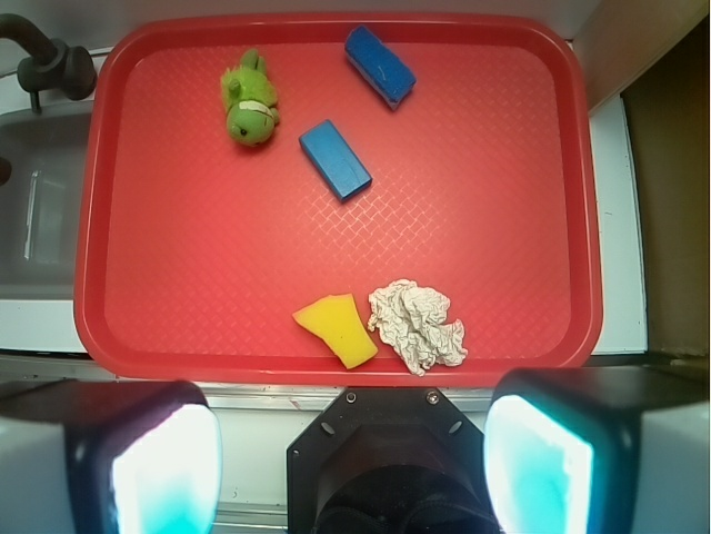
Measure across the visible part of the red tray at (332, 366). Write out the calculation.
True size ≈ 41.3 cm
Edges: (82, 201), (596, 201)
Size in pixels = 596 - 82 = 514 px
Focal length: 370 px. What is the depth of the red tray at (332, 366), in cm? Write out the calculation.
Depth = focal length × true size / size in pixels = 370 × 41.3 / 514 = 29.7 cm
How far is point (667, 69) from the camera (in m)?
0.245
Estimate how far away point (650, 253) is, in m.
0.280
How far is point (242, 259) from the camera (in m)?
0.294
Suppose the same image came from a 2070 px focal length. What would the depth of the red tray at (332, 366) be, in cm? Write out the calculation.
Depth = focal length × true size / size in pixels = 2070 × 41.3 / 514 = 166.3 cm
